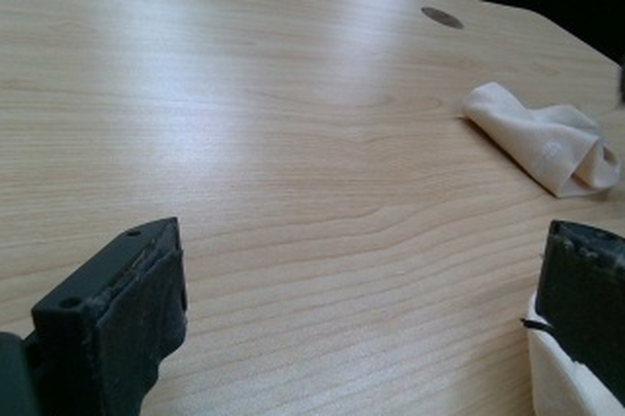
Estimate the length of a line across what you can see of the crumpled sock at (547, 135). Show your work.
Actual size ≈ 10.0 cm
Opposite edges: (488, 82), (607, 189)
Size in the image = sqrt((607 - 488)^2 + (189 - 82)^2) = 160 px
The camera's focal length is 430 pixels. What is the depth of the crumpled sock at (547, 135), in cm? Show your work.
Depth = focal length * actual size / size in the image = 430 * 10.0 / 160 = 26.9 cm
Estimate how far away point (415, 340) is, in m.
0.147
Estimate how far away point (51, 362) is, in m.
0.062
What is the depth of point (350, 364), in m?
0.134
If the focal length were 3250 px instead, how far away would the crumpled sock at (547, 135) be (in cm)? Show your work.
Depth = focal length * actual size / size in the image = 3250 * 10.0 / 160 = 203.1 cm
